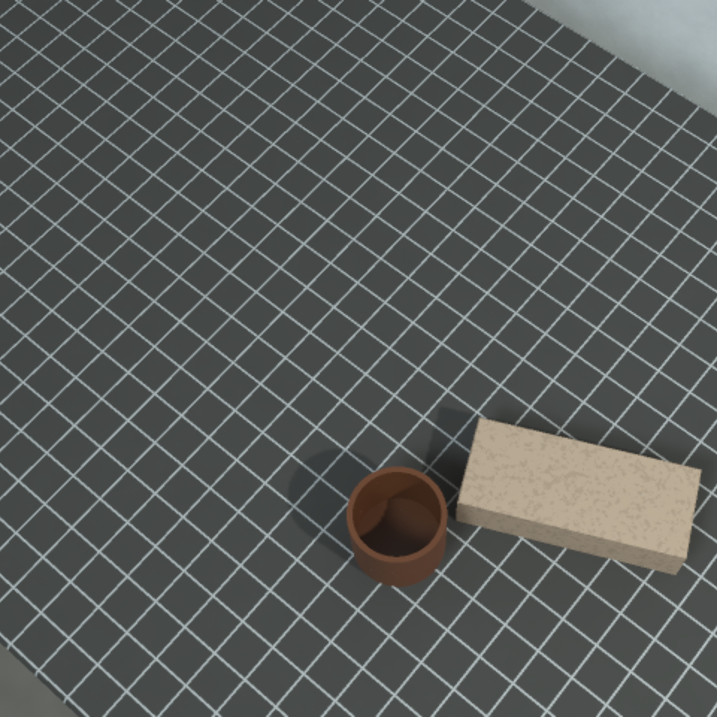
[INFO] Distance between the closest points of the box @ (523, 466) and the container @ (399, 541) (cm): 0.8
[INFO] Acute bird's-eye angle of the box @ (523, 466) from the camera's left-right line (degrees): 16
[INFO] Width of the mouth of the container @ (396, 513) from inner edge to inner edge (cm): 4.8
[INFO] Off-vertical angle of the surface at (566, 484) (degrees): 90
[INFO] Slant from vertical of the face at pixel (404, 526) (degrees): 90
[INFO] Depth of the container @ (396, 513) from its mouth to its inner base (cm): 4.2
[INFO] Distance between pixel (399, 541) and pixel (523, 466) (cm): 8.2
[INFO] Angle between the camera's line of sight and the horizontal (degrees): 64
